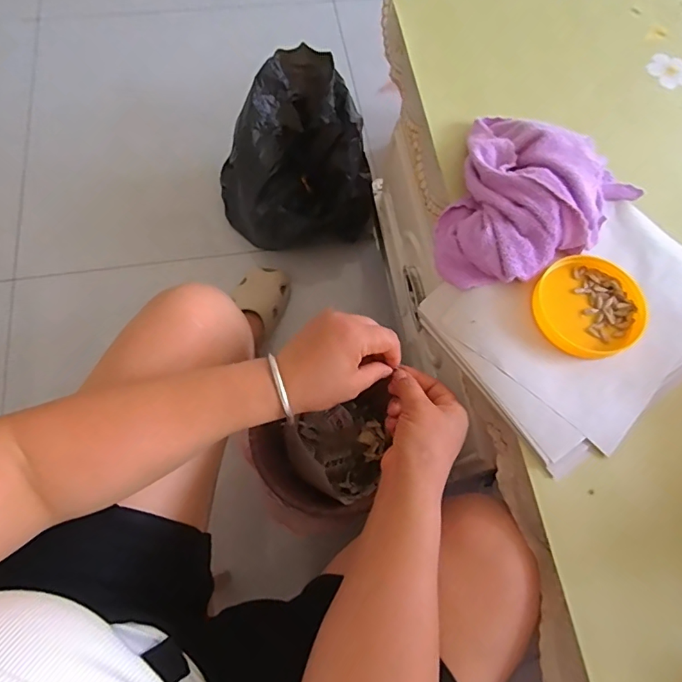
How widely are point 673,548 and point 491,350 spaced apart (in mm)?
214

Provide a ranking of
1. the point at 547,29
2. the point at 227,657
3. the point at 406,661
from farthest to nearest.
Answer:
the point at 547,29
the point at 227,657
the point at 406,661

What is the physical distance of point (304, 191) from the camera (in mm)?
956

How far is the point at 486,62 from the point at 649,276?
1.123 ft

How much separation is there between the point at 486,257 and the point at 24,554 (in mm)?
451

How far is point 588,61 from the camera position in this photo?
1.995 ft

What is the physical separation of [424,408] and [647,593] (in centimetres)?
22.5

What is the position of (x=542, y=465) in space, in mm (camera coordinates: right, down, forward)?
(170, 105, 401)

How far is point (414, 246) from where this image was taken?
763 millimetres

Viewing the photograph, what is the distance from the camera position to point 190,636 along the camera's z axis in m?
0.45

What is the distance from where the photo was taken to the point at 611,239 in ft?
1.57

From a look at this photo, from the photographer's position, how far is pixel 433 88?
0.57m

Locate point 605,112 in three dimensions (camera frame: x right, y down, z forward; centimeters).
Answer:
(32.7, -28.2, 58.8)

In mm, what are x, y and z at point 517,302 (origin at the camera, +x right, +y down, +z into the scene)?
(166, -37, 447)

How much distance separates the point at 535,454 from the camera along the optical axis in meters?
0.40

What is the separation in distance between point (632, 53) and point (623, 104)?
0.08 meters

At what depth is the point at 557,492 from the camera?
39.4 cm

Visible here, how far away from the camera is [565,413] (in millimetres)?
408

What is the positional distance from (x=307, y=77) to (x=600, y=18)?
563mm

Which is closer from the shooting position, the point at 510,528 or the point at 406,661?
the point at 406,661

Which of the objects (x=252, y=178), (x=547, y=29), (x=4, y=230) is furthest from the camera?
(x=4, y=230)

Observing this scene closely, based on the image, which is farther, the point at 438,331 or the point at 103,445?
the point at 438,331

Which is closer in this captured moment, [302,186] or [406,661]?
[406,661]
